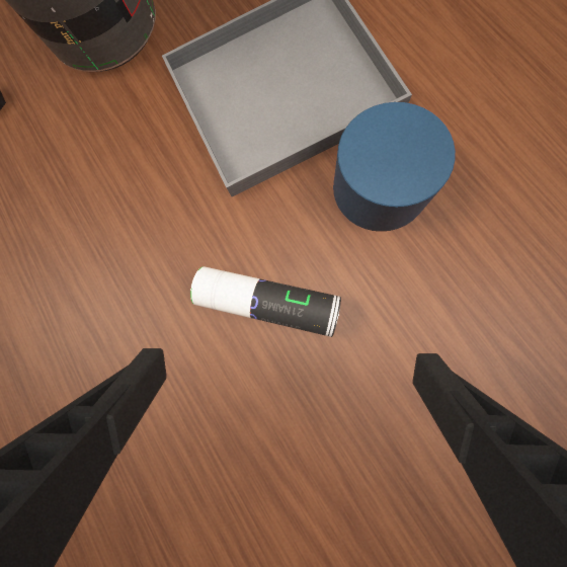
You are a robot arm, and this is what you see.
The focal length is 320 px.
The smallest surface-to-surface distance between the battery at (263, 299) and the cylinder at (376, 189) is 0.037 m.
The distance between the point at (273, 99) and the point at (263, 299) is 0.111 m.
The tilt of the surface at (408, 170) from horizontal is 0 degrees.
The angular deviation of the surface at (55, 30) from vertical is 0 degrees.
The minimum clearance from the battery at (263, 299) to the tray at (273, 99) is 0.040 m.
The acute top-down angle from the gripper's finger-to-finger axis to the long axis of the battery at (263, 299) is 12 degrees.
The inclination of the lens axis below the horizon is 79 degrees.
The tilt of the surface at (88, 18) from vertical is 0 degrees.
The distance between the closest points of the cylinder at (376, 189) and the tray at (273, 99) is 0.008 m.
